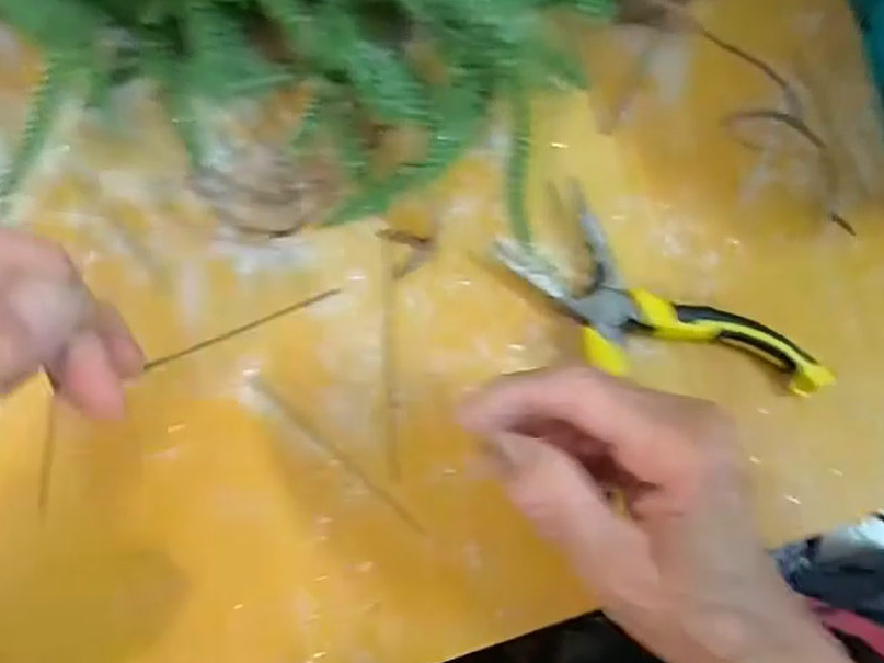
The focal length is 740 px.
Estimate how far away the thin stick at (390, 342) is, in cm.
30.3
